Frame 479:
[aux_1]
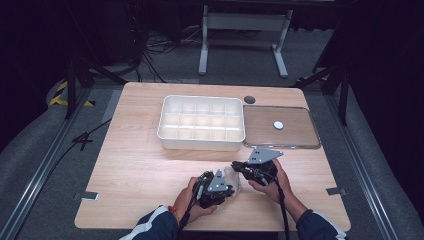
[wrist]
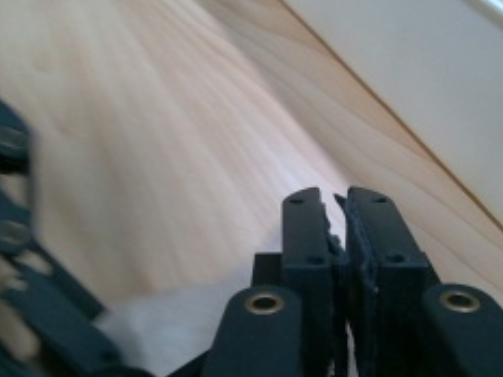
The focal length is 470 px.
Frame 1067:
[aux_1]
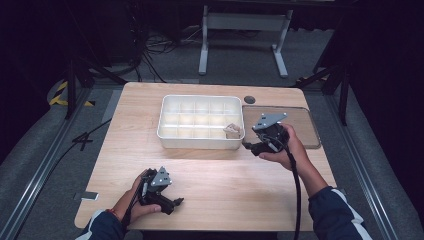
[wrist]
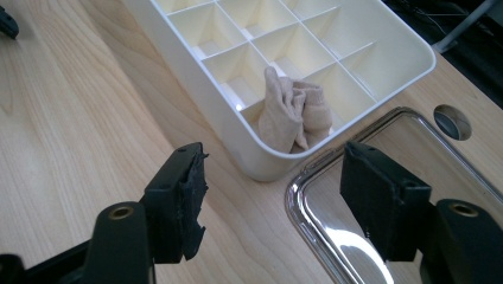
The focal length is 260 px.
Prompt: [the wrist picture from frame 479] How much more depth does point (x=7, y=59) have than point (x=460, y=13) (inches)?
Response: 4 inches

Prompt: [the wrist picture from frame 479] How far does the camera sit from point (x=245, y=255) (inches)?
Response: 7 inches

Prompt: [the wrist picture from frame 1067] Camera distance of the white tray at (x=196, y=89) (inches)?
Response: 8 inches

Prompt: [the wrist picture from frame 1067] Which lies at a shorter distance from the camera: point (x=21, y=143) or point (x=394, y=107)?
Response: point (x=21, y=143)

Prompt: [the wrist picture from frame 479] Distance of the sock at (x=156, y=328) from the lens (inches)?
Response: 6 inches

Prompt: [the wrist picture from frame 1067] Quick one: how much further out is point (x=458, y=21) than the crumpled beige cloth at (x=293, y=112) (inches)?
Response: 65 inches

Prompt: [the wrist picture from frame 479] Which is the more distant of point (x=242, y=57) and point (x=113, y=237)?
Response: point (x=242, y=57)

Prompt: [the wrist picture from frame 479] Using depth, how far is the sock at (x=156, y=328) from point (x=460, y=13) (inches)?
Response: 6 inches

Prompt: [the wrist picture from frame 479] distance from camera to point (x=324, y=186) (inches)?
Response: 8 inches

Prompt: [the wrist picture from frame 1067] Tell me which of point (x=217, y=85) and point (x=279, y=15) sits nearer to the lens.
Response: point (x=217, y=85)

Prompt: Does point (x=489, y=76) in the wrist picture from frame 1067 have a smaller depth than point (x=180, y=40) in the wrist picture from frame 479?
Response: no

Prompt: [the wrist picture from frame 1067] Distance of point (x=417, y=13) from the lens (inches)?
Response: 71 inches

